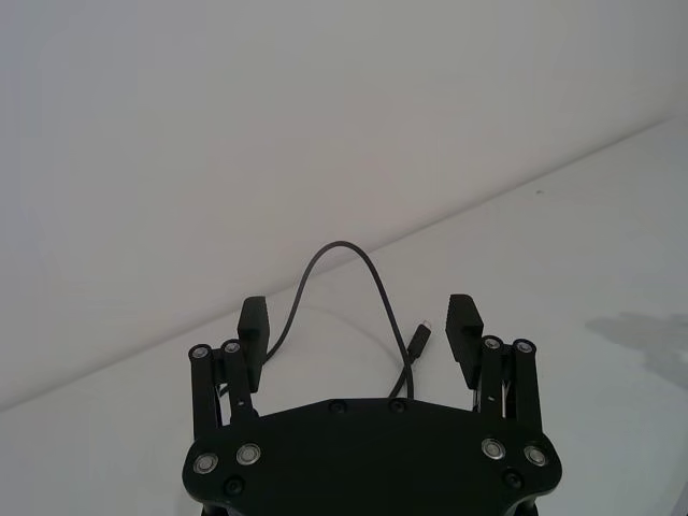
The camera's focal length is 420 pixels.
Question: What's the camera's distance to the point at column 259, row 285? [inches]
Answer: 18.7 in

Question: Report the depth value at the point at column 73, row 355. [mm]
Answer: 395 mm

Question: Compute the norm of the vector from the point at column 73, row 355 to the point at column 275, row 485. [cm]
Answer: 38.4 cm

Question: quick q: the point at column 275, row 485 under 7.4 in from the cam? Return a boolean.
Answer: True

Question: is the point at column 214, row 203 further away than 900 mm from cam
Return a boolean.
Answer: False

